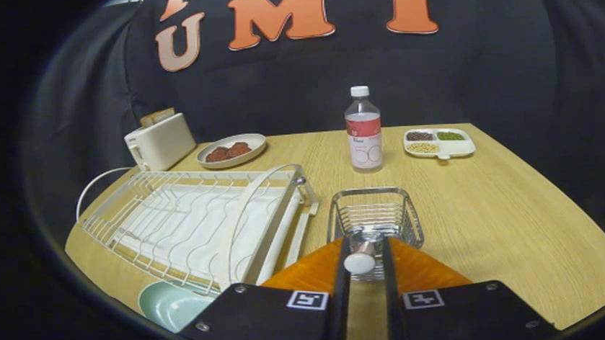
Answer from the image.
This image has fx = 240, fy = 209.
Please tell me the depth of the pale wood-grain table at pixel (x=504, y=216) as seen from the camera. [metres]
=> The depth of the pale wood-grain table at pixel (x=504, y=216) is 0.238 metres.
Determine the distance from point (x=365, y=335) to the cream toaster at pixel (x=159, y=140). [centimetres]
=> Measured point to point, point (x=365, y=335) and the cream toaster at pixel (x=159, y=140) are 66.7 centimetres apart.
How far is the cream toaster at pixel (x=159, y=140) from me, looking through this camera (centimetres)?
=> Looking through the camera, the cream toaster at pixel (x=159, y=140) is about 57.5 centimetres away.
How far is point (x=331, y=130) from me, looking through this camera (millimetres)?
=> In this image, the depth of point (x=331, y=130) is roughly 670 millimetres.
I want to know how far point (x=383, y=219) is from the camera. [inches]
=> The distance from the camera to point (x=383, y=219) is 10.9 inches.
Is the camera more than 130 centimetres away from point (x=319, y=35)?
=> No
